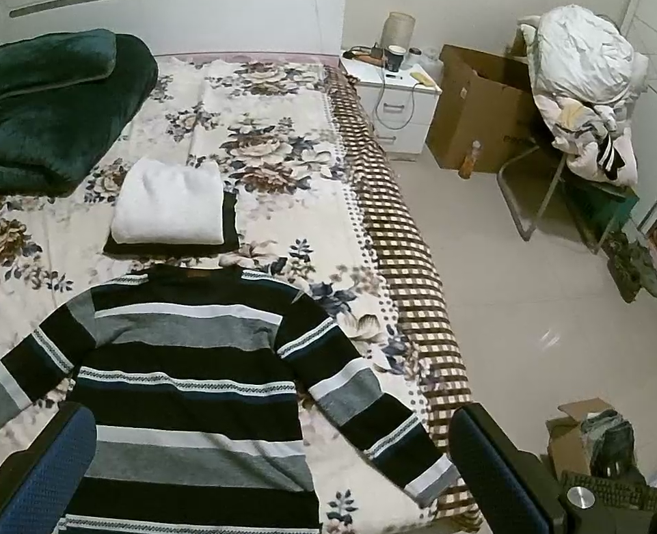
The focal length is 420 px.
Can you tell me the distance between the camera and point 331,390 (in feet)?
2.39

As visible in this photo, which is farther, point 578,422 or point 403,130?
point 403,130

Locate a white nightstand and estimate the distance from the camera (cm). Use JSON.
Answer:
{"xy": [396, 108], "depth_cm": 177.7}

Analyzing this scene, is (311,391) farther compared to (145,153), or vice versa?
(145,153)

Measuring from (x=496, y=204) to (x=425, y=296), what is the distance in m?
1.29

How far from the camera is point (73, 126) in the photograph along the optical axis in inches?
37.72

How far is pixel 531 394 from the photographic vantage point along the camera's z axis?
1333 mm

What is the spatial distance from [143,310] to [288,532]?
1.680 ft

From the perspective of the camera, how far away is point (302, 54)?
1.74m

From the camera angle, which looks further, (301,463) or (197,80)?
(197,80)

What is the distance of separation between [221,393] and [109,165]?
775mm

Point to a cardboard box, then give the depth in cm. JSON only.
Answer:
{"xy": [481, 115], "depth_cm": 181.8}

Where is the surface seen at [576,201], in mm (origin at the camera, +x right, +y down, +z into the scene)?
(1441, -382, 2077)

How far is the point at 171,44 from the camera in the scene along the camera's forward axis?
5.243ft

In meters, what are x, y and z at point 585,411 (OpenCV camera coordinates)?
(0.900, 0.471, 1.169)

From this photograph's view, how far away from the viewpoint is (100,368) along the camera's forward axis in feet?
2.22

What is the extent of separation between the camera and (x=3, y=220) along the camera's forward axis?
858mm

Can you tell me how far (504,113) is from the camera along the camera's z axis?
1.80 metres

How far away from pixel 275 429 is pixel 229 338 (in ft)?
0.65
